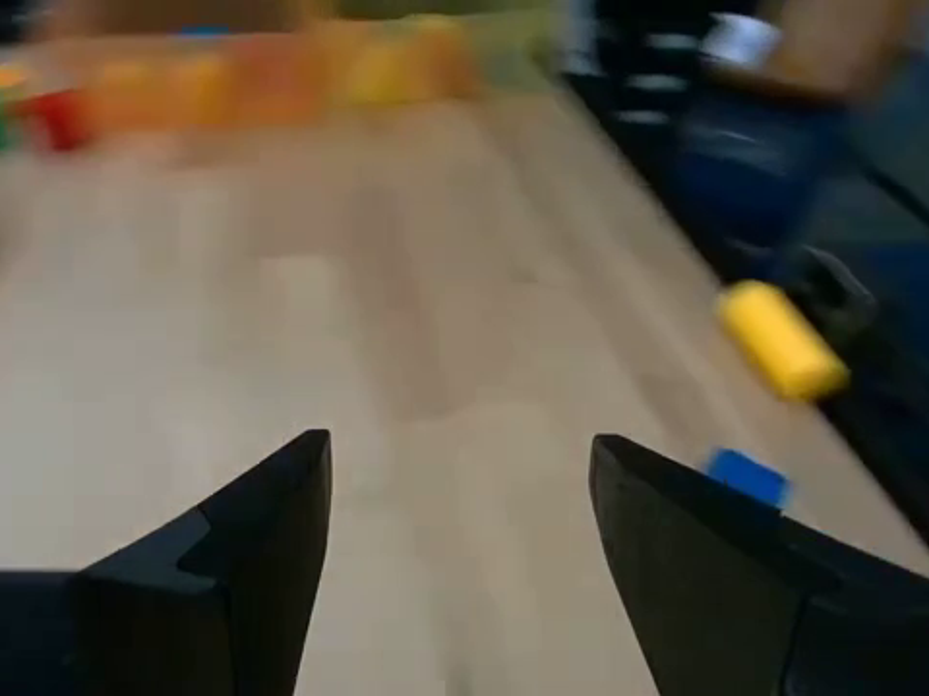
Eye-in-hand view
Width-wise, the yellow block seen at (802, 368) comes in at 0.03m.
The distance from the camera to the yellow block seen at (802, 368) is 0.32m.
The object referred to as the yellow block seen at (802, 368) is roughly 0.07m long.
